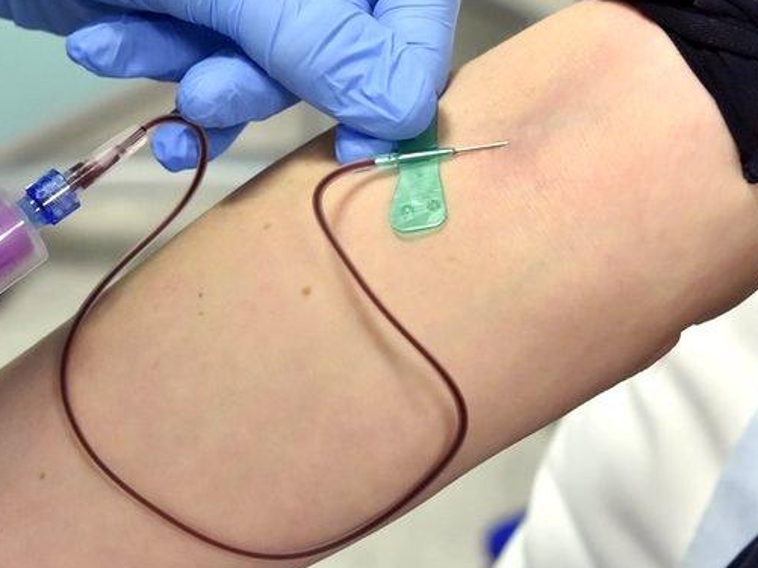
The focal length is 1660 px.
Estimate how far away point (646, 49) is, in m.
0.329
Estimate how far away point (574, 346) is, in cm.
33.2
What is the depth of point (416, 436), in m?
0.337
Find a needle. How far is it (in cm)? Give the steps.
Location: (433, 153)
Edges: (374, 161), (507, 144)
Apparent size = sqrt((507 - 374)^2 + (161 - 144)^2) = 134 px
Physical size: about 2.8 cm
Depth = focal length * physical size / apparent size = 1660 * 2.8 / 134 = 34.7 cm
